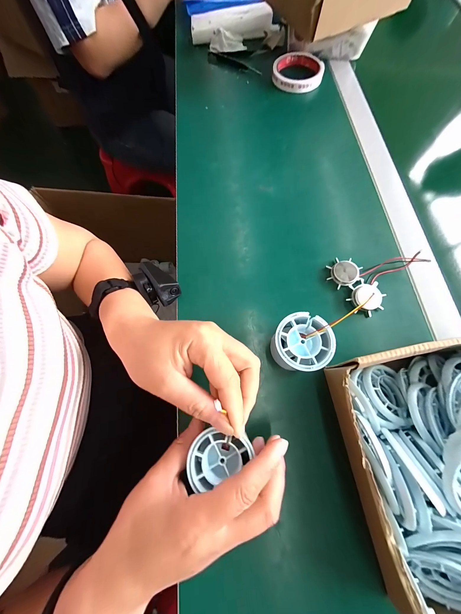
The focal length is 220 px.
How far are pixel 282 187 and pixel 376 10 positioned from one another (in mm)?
318

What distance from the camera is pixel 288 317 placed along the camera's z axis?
217 mm

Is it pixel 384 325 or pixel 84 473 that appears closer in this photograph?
pixel 384 325

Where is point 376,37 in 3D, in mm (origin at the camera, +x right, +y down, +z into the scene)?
(837, -1544, 1259)

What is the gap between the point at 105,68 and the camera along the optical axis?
18.70 inches

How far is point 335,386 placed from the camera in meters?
0.24

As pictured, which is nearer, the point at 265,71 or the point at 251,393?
the point at 251,393

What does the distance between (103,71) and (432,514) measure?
0.84 meters

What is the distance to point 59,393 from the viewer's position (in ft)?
0.65

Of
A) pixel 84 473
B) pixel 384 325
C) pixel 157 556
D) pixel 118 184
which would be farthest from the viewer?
pixel 118 184

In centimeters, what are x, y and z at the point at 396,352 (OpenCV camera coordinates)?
(13.8, 3.8, 18.2)

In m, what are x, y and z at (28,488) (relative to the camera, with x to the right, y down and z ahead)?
(-0.155, 0.139, 0.169)

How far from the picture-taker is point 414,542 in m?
0.17

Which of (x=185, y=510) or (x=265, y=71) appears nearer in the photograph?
(x=185, y=510)

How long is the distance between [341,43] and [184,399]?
64.7 centimetres

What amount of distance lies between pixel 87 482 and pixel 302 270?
437 millimetres

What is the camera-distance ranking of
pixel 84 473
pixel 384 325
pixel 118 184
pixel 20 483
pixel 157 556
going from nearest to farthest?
pixel 157 556
pixel 20 483
pixel 384 325
pixel 84 473
pixel 118 184

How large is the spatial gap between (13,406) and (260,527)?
0.657 ft

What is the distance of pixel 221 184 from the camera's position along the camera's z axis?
0.35 m

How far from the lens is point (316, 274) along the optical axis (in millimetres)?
289

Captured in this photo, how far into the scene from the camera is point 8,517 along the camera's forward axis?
156 millimetres

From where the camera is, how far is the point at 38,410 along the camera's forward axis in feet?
0.59

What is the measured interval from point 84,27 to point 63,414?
649mm
